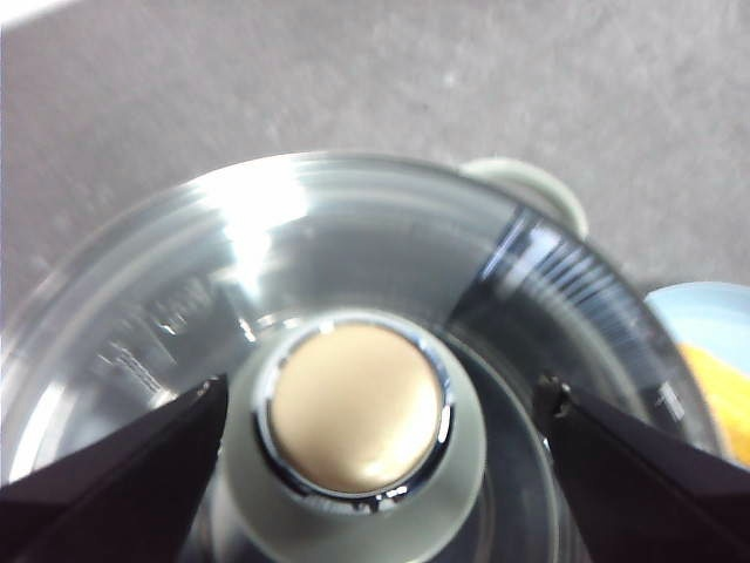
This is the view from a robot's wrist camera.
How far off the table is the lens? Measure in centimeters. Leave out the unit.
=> 31.1
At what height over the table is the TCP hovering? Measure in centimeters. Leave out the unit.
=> 18.2
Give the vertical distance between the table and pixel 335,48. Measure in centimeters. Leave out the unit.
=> 0.0
